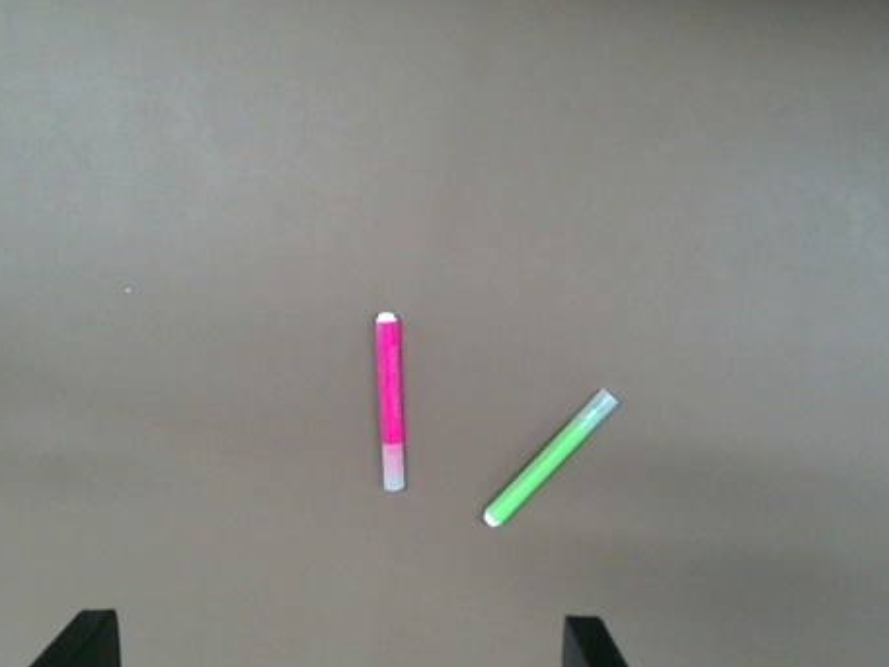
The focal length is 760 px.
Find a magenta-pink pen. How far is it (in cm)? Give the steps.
Position in the image: (386, 322)
Edge pixels: (387, 312), (392, 490)
Size in pixels = √((392 − 387)² + (490 − 312)²) = 178 px
True size ≈ 13.4 cm
Distance = focal length × true size ÷ size in pixels = 760 × 13.4 ÷ 178 = 57.2 cm
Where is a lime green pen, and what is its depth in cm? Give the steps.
Position in the image: (556, 453)
Edge pixels: (487, 524), (611, 395)
Size in pixels = √((611 − 487)² + (524 − 395)²) = 179 px
True size ≈ 13.4 cm
Distance = focal length × true size ÷ size in pixels = 760 × 13.4 ÷ 179 = 56.9 cm
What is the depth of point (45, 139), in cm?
56.1
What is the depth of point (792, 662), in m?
0.58
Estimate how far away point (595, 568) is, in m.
0.58
